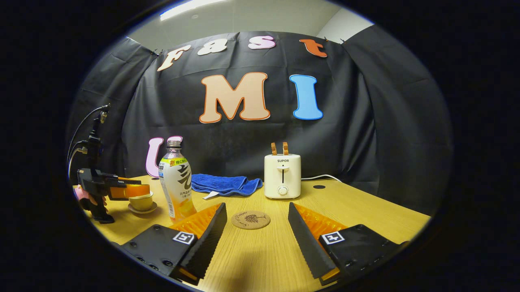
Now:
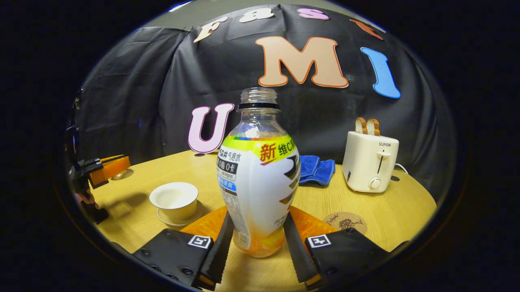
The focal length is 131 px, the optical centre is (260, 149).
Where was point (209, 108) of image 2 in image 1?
[162, 139]
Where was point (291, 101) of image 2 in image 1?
[224, 134]
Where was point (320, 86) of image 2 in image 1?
[246, 120]
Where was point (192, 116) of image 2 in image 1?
[149, 145]
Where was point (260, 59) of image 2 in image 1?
[203, 98]
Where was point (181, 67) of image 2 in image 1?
[143, 96]
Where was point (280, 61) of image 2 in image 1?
[217, 100]
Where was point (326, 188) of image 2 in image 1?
[247, 197]
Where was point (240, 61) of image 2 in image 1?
[188, 99]
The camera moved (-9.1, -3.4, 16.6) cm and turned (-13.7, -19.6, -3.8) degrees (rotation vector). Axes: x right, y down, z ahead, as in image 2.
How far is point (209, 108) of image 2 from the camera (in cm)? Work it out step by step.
Same point in image 1: (162, 139)
Lens distortion: too large to triangulate
Depth by eye ≈ 75.3 cm
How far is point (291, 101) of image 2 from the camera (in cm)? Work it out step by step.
Same point in image 1: (224, 134)
Lens distortion: too large to triangulate
Depth by eye ≈ 55.4 cm
